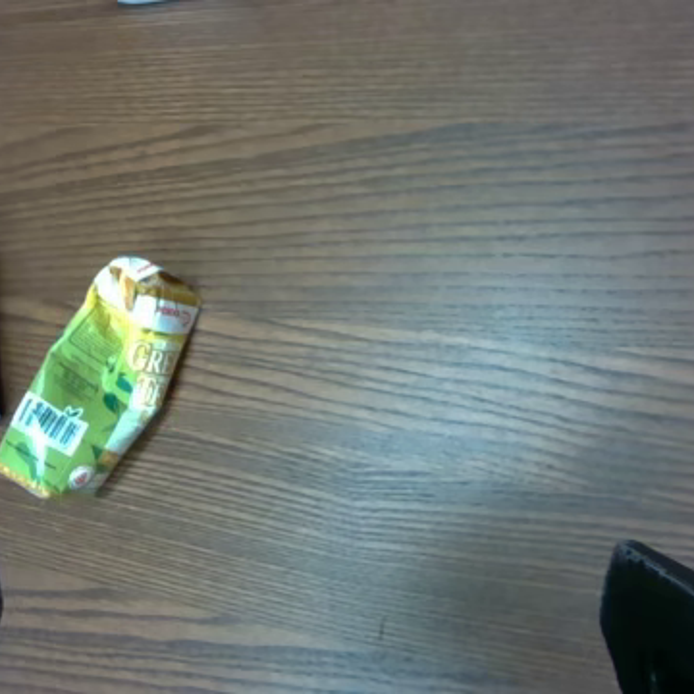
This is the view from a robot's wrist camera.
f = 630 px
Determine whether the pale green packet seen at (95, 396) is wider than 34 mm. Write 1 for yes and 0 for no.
1

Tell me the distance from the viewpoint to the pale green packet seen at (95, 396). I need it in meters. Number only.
0.336

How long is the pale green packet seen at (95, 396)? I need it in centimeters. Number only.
13.2

